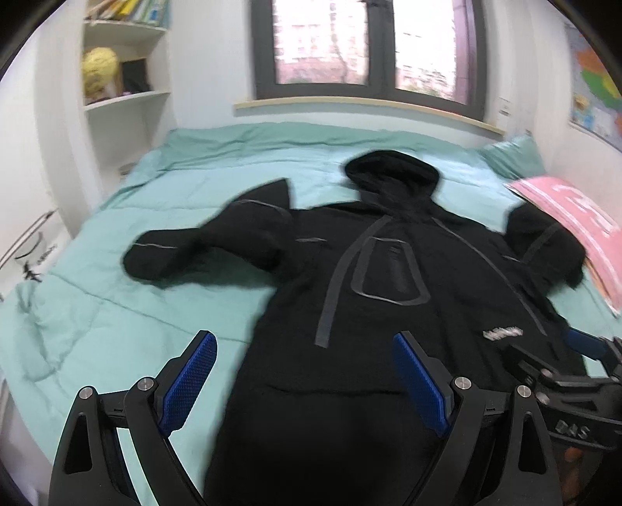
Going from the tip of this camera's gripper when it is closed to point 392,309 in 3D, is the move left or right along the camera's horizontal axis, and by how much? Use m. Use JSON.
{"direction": "right", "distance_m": 0.082}

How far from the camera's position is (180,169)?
68.3 centimetres

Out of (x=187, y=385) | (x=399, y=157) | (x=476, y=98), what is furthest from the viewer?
(x=476, y=98)

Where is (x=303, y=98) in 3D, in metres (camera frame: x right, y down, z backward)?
(-0.022, -0.649, -0.774)

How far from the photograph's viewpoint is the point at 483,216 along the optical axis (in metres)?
0.384

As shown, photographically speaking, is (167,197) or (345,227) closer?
(345,227)

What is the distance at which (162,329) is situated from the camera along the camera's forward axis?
0.678 ft

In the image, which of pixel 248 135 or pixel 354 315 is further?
pixel 248 135

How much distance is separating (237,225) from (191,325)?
0.111m

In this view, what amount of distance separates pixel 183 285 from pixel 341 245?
20.4 cm

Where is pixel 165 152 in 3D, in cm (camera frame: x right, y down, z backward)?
(-59.8, -46.6, -78.4)

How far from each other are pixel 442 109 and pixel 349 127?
0.439 metres

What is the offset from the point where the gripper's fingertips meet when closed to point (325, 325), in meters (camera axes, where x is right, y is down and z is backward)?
(0.015, 0.019, -0.075)

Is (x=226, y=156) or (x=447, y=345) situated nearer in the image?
(x=447, y=345)

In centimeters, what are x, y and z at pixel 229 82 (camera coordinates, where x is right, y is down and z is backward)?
(-34.7, -79.1, -77.6)

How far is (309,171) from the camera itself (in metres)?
0.549

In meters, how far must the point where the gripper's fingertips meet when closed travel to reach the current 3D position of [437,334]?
0.137

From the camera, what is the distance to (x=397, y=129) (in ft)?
2.589

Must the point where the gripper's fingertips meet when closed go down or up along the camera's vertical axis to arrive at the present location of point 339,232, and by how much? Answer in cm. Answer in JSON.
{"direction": "up", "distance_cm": 8.0}

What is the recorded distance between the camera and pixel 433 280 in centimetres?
25.3

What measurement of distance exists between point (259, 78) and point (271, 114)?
0.213m

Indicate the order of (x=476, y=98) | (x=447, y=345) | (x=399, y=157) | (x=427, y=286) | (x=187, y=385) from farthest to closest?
(x=476, y=98) > (x=399, y=157) > (x=427, y=286) > (x=447, y=345) > (x=187, y=385)

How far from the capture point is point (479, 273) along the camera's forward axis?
0.851ft

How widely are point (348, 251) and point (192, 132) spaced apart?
0.940 m

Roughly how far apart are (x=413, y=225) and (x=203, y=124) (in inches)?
40.51

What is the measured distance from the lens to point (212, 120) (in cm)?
87.7

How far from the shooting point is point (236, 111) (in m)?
0.846
